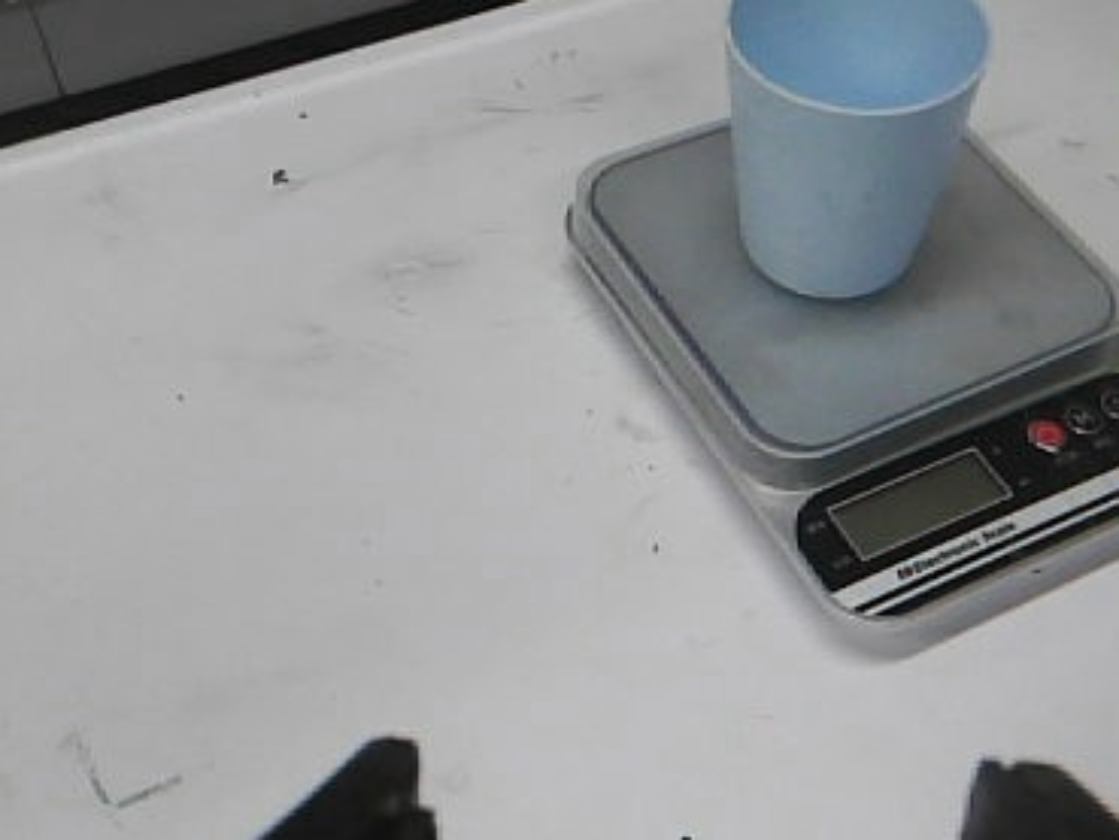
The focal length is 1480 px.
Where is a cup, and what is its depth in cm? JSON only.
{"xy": [856, 47], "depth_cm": 45.4}
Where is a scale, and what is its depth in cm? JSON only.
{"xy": [950, 441], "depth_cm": 45.6}
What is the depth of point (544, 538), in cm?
45.4
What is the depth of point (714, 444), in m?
0.454
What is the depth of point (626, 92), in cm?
58.9
